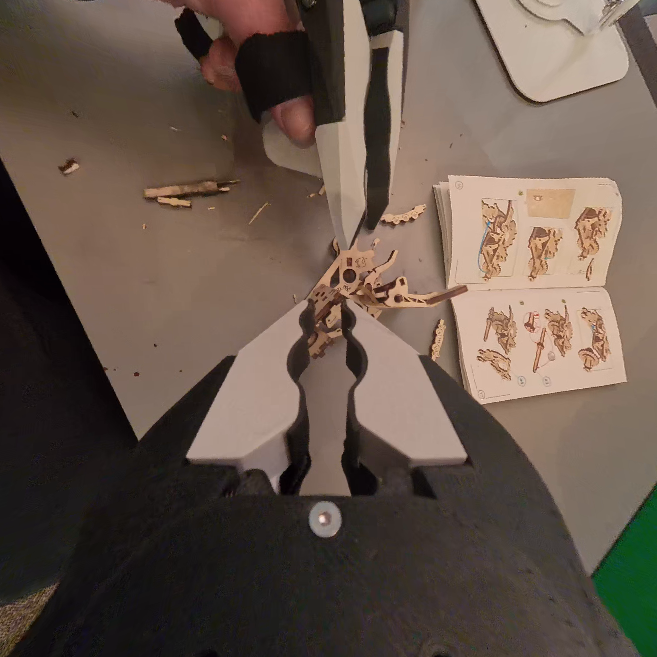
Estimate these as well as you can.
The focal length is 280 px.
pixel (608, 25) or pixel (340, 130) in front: pixel (340, 130)
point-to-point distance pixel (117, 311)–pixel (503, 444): 7.7 in
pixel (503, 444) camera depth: 2.6 in
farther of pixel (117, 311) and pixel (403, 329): pixel (403, 329)
